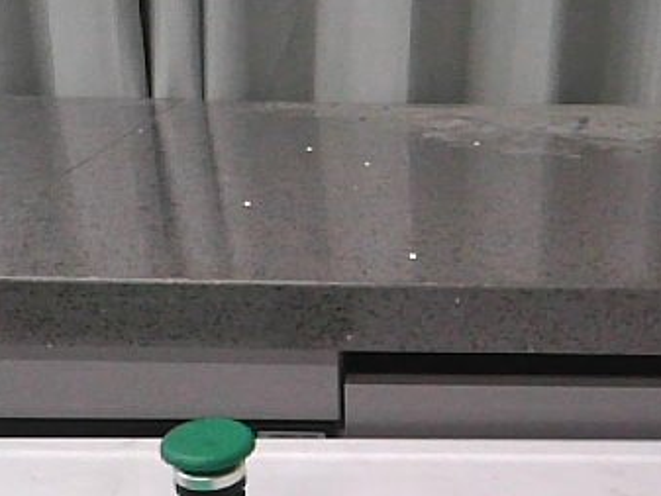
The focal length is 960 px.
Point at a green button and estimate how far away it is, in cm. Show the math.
Pixel: (210, 444)
Opposite edges: (161, 446), (254, 446)
Span in the image = 254 - 161 = 93 px
Physical span ≈ 3.7 cm
Depth = focal length · physical span / span in the image = 960 · 3.7 / 93 = 38.2 cm
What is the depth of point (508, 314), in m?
0.521
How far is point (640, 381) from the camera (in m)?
0.557
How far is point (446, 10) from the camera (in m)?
1.080
